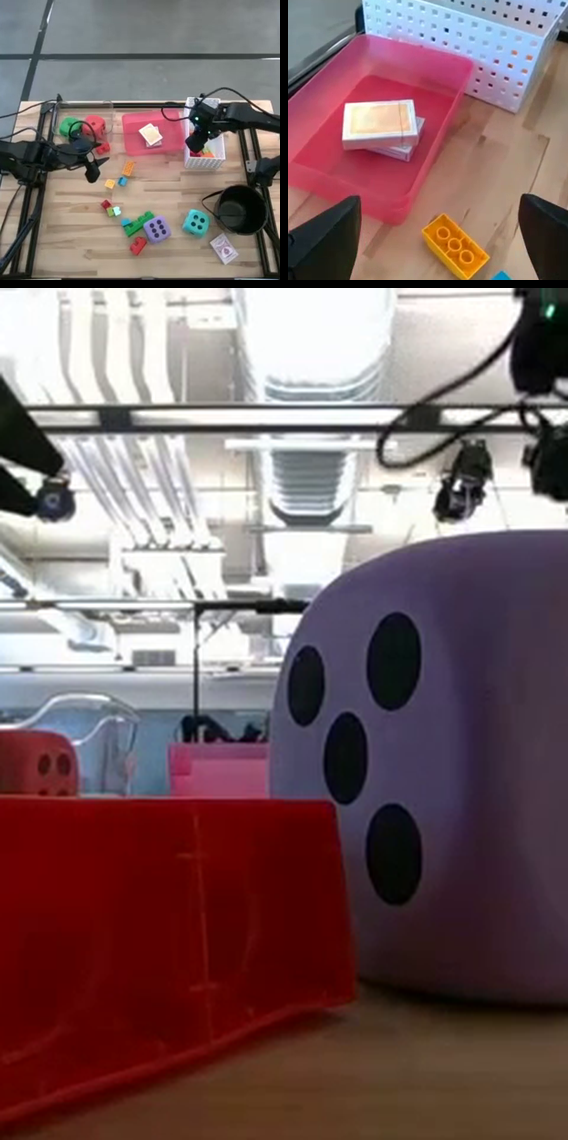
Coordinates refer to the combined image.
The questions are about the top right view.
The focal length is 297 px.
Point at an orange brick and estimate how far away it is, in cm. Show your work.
Position in the image: (457, 248)
Edge pixels: (429, 222), (478, 271)
Span in the image = √((478 - 429)² + (271 - 222)²) = 69 px
Real span ≈ 6.6 cm
Depth = focal length · real span / span in the image = 297 · 6.6 / 69 = 28.4 cm
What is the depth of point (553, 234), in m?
0.084
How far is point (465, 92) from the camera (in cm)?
46.4
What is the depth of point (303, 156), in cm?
38.1
